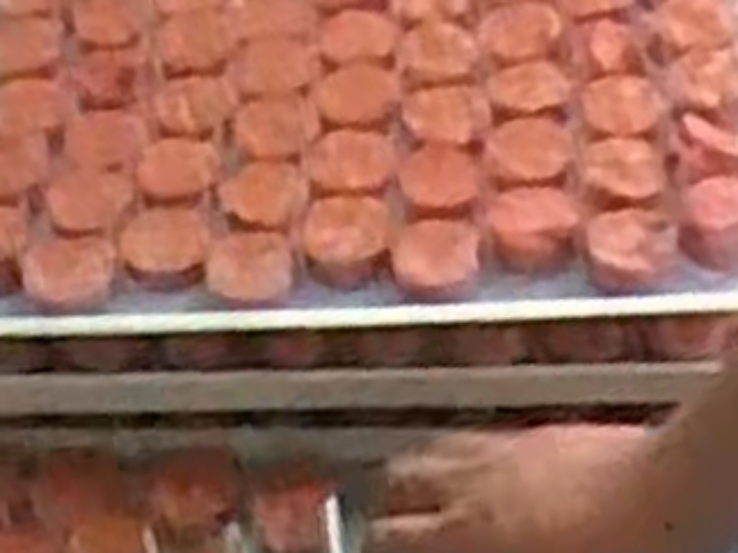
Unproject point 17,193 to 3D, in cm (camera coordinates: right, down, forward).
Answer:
(-16.1, -3.8, 79.8)

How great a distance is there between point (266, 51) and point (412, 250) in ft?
0.51

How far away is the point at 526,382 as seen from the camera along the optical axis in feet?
2.57

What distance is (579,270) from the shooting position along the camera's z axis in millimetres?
761

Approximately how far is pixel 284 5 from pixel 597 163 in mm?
194

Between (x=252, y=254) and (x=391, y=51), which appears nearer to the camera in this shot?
(x=252, y=254)

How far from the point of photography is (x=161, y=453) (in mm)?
826

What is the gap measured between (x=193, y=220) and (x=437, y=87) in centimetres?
13.7

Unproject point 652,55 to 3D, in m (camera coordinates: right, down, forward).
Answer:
(0.137, -0.107, 0.844)

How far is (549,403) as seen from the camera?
789 mm

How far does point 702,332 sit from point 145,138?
27.4 cm

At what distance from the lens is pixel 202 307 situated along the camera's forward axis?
754 mm

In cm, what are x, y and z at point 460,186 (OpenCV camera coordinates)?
(4.1, -4.1, 79.2)

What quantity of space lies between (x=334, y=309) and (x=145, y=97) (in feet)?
0.55

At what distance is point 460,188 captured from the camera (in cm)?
79.2

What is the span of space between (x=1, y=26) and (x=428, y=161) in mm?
239

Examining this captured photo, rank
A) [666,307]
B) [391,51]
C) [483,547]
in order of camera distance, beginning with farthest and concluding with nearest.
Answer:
[391,51] → [666,307] → [483,547]

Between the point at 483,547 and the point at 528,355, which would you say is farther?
the point at 528,355

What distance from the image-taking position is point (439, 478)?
68.4 cm

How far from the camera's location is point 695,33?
85.6 cm

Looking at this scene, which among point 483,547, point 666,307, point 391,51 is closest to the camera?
point 483,547

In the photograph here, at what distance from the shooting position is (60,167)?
817 millimetres
